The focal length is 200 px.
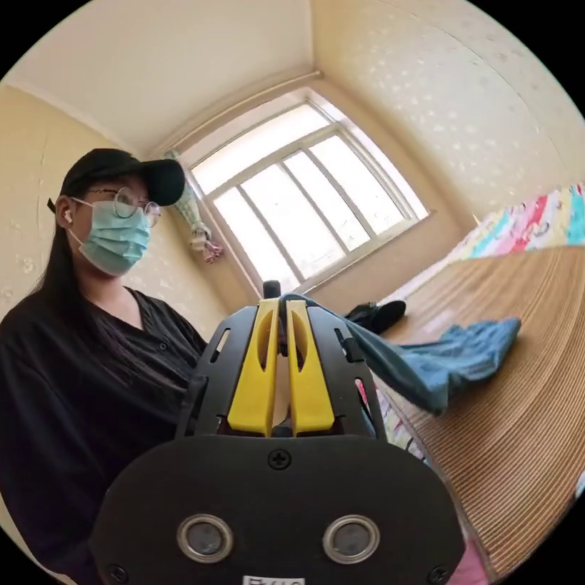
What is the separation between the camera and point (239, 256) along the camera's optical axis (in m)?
1.938

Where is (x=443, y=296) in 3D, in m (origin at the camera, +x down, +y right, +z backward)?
(0.008, 0.708, -0.797)

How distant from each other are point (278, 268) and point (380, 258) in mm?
962

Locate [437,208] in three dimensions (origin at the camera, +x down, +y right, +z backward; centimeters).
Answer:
(-84.7, 144.8, -162.9)

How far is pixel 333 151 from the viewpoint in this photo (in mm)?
1959

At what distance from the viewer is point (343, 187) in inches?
76.41

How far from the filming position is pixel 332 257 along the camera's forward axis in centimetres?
192.7

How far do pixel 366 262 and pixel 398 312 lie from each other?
0.939 metres

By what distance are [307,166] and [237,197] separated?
835mm

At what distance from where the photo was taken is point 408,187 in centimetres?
169.1

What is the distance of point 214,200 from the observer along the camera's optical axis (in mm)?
2036

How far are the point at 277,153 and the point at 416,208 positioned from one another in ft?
5.257

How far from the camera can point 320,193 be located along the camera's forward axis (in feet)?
6.379

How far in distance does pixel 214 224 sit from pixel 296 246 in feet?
2.706

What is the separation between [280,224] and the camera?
197.2cm

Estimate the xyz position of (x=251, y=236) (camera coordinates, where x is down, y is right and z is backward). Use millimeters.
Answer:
(-578, -416, -1984)

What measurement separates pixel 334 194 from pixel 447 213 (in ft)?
3.888

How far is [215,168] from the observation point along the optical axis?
6.821 feet
